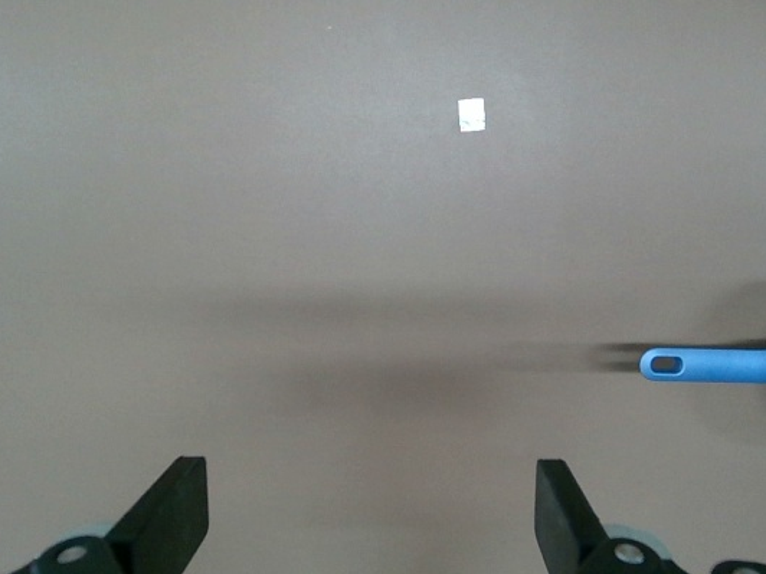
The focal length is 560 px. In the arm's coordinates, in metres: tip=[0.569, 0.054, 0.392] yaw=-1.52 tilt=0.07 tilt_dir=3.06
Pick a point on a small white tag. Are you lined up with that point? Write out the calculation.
Small white tag: pixel (470, 108)
Going straight down, the gripper lands at: (402, 260)
Gap right in the image ≈ 0.068 m
Gap up in the image ≈ 0.147 m
Image right, in the arm's axes = (cos(yaw), sin(yaw)) = (cos(-1.52), sin(-1.52)) = (0.051, -0.999)
Image up, in the arm's axes = (-sin(yaw), cos(yaw)) = (0.999, 0.051)
Move = gap right · image right + gap up · image up = 0.068 · (0.051, -0.999) + 0.147 · (0.999, 0.051) = (0.150, -0.060) m
New position = tip + move = (0.569, 0.054) + (0.150, -0.060) = (0.719, -0.006) m
Distance to move = √(0.150² + (-0.060)²) = 0.162 m
Lined up (within 0.02 m)? 0.162 ≥ 0.02, so no
